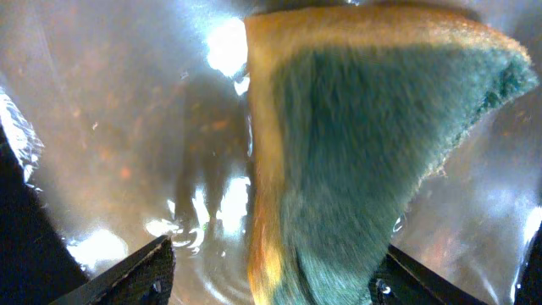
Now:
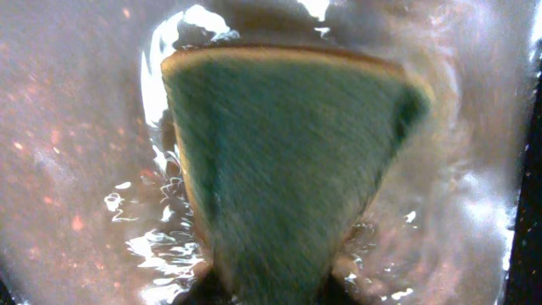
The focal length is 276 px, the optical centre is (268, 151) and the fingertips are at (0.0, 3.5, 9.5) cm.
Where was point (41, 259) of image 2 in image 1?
[90, 201]
